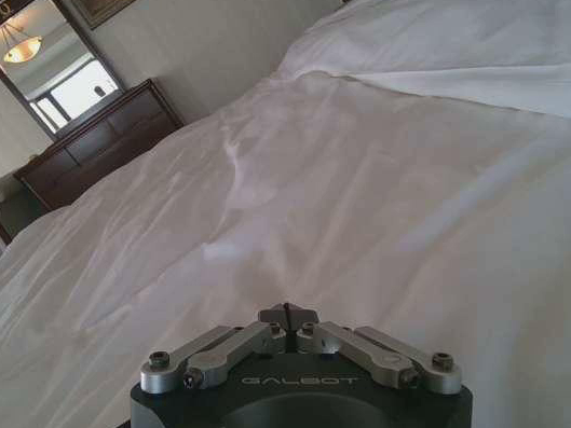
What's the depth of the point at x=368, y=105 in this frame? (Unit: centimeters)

53.1 cm

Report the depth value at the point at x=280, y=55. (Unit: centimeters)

336.7 cm

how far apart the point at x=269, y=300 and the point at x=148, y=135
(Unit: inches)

110.8 in

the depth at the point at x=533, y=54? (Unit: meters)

0.308 m

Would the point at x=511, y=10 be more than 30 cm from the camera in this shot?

yes

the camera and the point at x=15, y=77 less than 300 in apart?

yes

